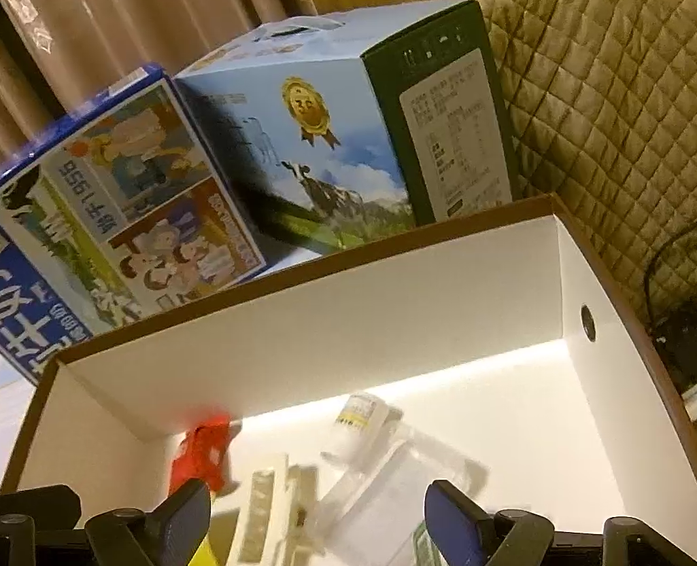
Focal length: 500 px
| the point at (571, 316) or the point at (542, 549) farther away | the point at (571, 316) |
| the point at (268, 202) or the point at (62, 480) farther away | the point at (268, 202) |
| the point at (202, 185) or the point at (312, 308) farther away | the point at (202, 185) |
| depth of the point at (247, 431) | 36 cm |
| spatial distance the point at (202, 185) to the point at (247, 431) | 22 cm |
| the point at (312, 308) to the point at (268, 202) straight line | 23 cm |
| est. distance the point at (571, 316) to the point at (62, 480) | 35 cm |
